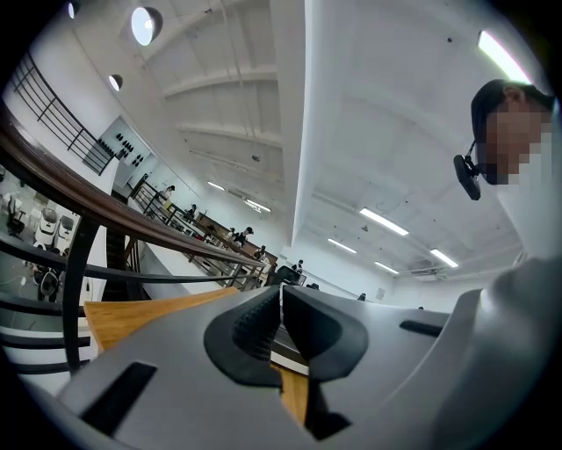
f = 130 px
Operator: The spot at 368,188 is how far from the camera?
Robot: 2.66 meters
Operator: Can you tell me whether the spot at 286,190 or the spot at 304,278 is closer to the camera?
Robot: the spot at 286,190
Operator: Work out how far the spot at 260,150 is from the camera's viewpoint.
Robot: 3.27 meters
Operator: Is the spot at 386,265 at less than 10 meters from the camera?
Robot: yes
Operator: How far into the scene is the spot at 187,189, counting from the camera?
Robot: 5.19 meters
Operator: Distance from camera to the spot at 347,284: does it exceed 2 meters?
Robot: yes
